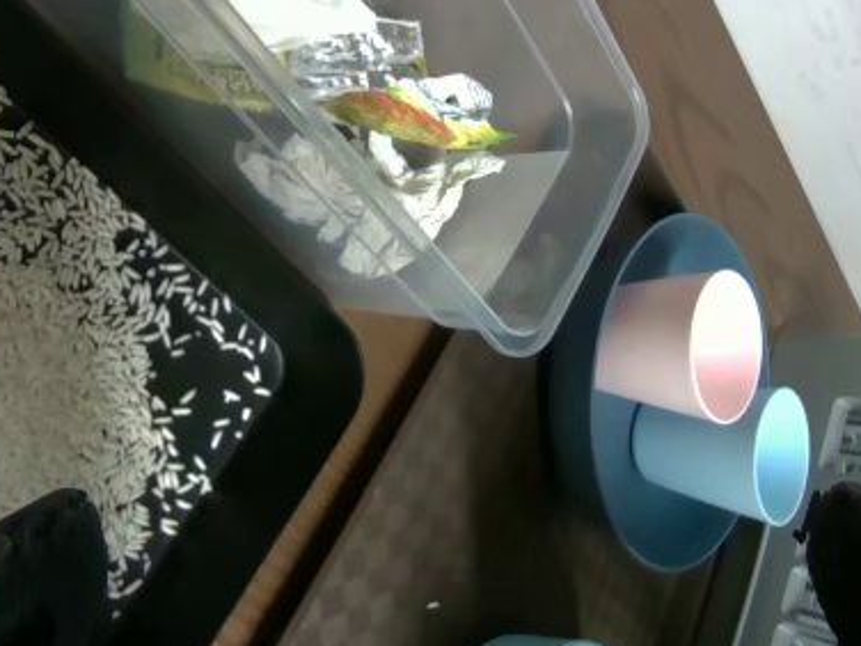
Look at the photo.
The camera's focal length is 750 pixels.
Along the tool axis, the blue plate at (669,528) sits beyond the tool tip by 25.9 centimetres.
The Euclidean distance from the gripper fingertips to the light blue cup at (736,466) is 34.7 centimetres.
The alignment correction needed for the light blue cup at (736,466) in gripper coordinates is 15.3 centimetres right and 20.0 centimetres down.
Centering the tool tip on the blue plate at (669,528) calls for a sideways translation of 13.2 centimetres right.
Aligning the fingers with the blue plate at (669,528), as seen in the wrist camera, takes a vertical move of 26.6 centimetres down.
